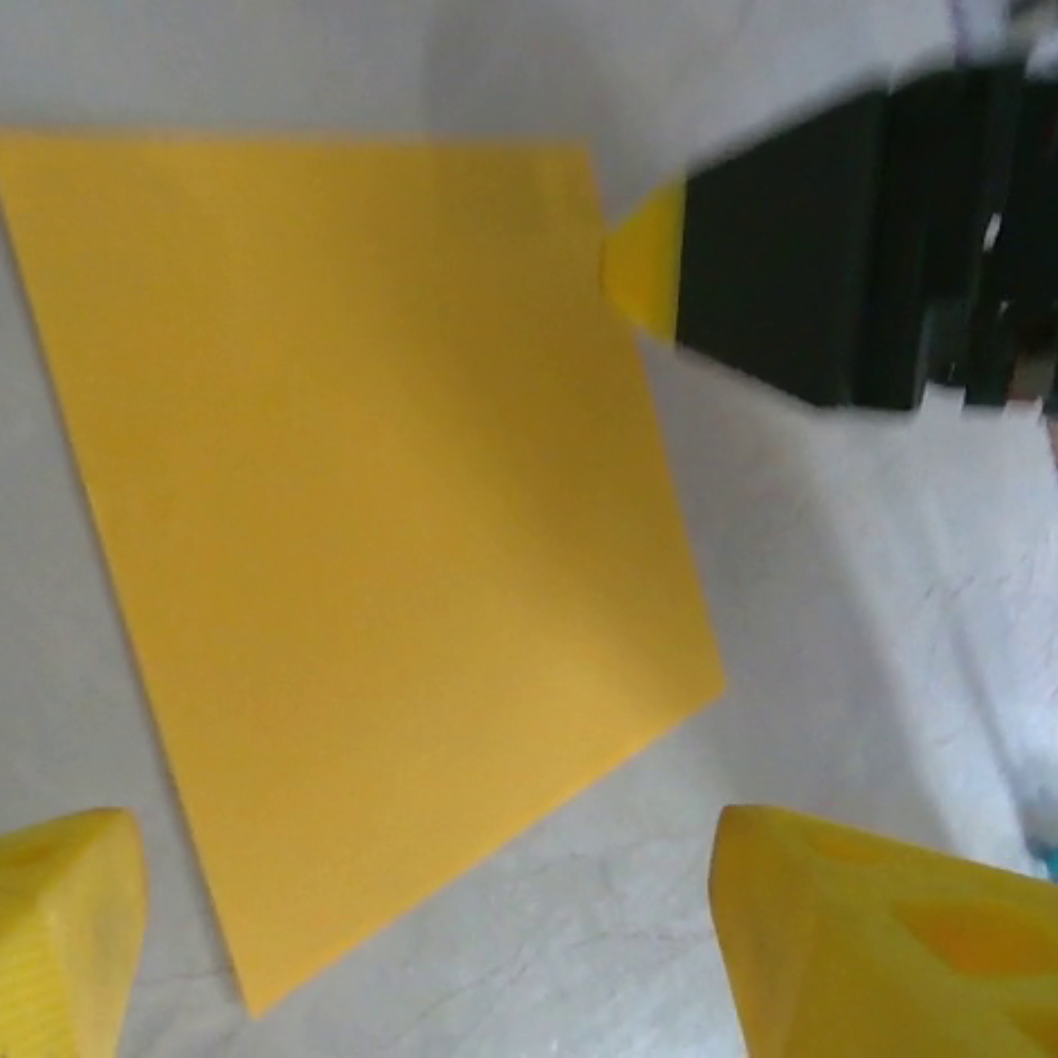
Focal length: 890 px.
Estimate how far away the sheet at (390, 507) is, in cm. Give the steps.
True size ≈ 19.1 cm
Edges: (280, 139), (492, 849)
Size in the image = √((492 - 280)² + (849 - 139)²) = 741 px
Depth = focal length × true size / size in the image = 890 × 19.1 / 741 = 22.9 cm
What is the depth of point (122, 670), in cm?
18.0
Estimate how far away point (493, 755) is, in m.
0.238
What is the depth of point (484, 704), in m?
0.238
